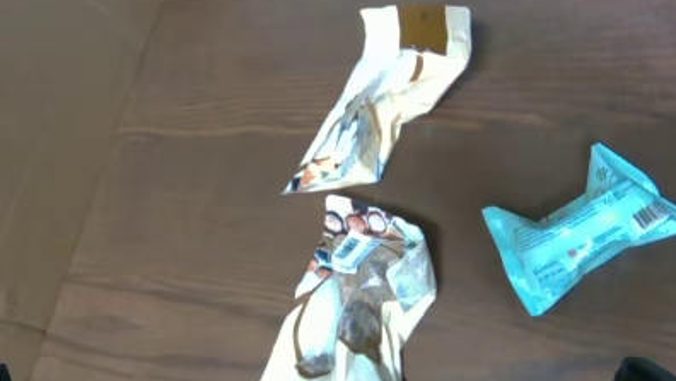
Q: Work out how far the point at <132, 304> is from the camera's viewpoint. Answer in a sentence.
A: The camera sees the point at <132, 304> at a depth of 56.5 cm.
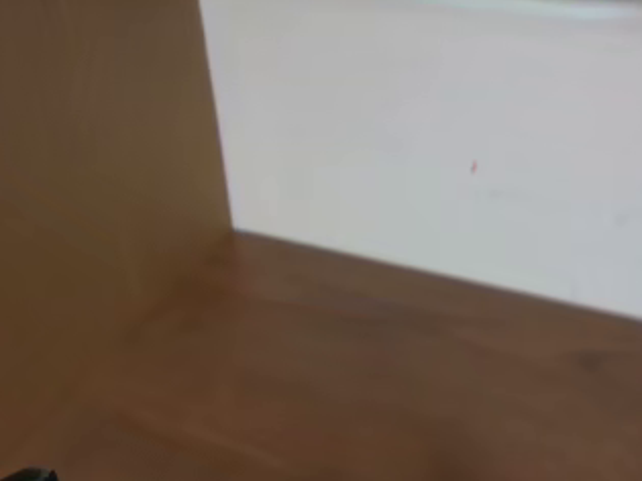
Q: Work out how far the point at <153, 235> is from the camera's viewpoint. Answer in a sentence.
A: The camera sees the point at <153, 235> at a depth of 83.3 cm.
